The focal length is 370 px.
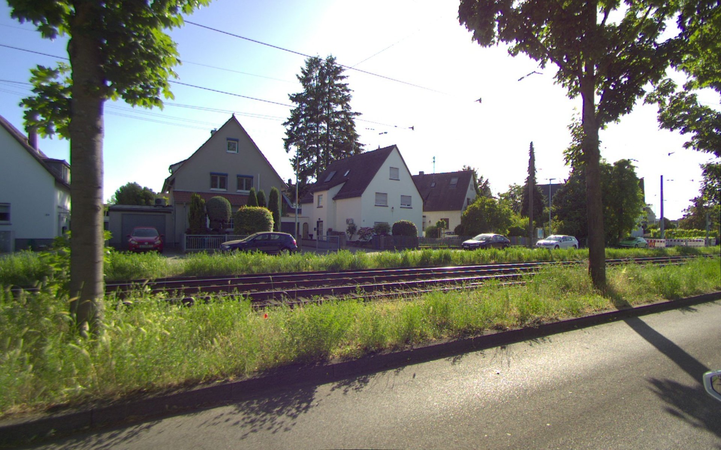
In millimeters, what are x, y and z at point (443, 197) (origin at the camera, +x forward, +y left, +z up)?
(50898, -11004, 4086)

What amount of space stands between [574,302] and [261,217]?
2055 centimetres

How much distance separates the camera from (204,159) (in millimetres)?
27682

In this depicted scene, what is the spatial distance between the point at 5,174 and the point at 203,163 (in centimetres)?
1110

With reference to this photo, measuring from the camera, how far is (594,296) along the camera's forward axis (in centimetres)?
757

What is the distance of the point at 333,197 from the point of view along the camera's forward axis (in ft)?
125

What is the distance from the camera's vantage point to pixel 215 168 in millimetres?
28069

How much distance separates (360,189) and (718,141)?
24.7 meters

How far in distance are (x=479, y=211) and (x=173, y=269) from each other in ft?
108

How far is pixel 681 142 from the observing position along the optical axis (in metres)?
14.4

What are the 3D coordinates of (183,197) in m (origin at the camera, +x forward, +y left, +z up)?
(25.67, 12.52, 1.99)

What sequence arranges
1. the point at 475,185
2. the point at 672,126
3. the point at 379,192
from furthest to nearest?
the point at 475,185 > the point at 379,192 > the point at 672,126

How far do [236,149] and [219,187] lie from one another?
3.13 meters

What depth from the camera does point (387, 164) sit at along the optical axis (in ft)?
121

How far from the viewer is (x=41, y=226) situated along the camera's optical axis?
23040mm

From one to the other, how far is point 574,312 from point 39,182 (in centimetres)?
2927

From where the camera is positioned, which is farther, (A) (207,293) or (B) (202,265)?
(B) (202,265)

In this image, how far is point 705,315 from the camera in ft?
22.4

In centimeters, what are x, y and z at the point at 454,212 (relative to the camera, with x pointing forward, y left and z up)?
(4901, -1214, 191)

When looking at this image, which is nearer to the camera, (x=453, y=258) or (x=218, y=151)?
(x=453, y=258)

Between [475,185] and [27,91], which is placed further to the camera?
[475,185]

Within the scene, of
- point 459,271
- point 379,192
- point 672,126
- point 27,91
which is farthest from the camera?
point 379,192

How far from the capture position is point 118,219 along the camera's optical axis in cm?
2424
